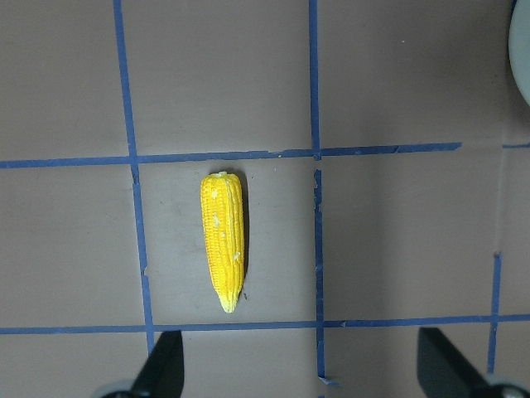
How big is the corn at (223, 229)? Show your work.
True size ≈ 18.4 cm
Opposite edges: (219, 173), (229, 312)
Size in the image = √((229 - 219)² + (312 - 173)²) = 139 px
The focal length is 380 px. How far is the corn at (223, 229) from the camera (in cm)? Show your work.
Depth = focal length · true size / size in the image = 380 · 18.4 / 139 = 50.3 cm
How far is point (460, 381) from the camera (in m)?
0.11
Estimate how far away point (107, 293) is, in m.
0.54
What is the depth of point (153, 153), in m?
0.50
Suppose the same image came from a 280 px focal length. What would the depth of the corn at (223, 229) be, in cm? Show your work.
Depth = focal length · true size / size in the image = 280 · 18.4 / 139 = 37.1 cm
